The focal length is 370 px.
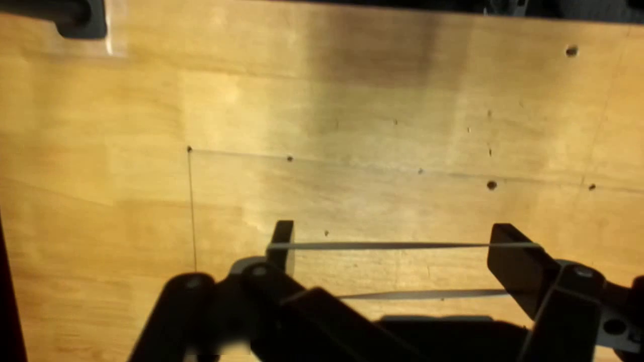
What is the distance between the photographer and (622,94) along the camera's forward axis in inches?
13.13

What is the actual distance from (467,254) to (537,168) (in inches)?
4.52

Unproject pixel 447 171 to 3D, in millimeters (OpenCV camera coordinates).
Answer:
(123, -11, 369)

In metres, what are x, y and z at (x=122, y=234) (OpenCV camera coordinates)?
(-0.232, 0.060, 0.426)

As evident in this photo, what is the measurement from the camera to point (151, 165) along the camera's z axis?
395 millimetres

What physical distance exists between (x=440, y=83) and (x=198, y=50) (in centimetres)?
23.1

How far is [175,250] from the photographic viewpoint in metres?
0.427

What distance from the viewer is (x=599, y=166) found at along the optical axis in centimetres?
35.5

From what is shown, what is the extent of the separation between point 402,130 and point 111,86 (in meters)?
0.293

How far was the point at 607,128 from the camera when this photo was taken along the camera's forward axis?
344mm

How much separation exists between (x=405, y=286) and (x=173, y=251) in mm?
271

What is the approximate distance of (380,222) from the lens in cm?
39.3

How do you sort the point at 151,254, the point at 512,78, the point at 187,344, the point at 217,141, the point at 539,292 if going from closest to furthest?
the point at 187,344, the point at 539,292, the point at 512,78, the point at 217,141, the point at 151,254

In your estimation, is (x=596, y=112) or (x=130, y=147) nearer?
(x=596, y=112)

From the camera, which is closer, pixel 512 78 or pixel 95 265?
pixel 512 78

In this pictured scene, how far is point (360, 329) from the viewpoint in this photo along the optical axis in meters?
0.083

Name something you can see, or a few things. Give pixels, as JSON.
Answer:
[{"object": "pale rubber band", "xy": [392, 246]}]

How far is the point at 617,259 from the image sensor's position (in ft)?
1.239
